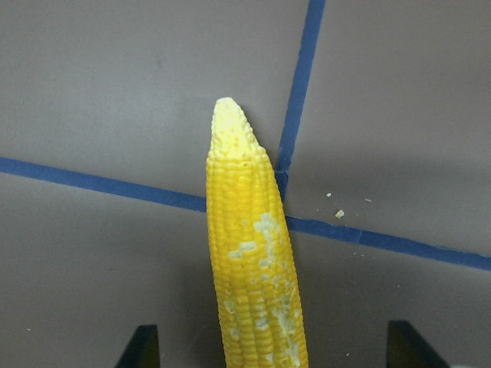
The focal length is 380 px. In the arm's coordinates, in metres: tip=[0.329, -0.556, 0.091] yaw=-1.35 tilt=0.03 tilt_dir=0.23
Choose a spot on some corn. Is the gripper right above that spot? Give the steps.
Corn: at (260, 314)
Spot straight below the gripper: (263, 295)
Offset right in the image: about -0.002 m
Offset up in the image: about -0.011 m
Image right, in the arm's axes = (cos(yaw), sin(yaw)) = (cos(-1.35), sin(-1.35)) = (0.219, -0.976)
Image up, in the arm's axes = (-sin(yaw), cos(yaw)) = (0.976, 0.219)
Move = offset right * image right + offset up * image up = -0.002 * (0.219, -0.976) + (-0.011) * (0.976, 0.219) = (-0.011, 0.000) m
Target = tip + move = (0.329, -0.556) + (-0.011, 0.000) = (0.318, -0.556) m
Distance to move = sqrt((-0.011)^2 + 0.000^2) = 0.011 m
Lined up (within 0.02 m)? 0.011 < 0.02, so yes
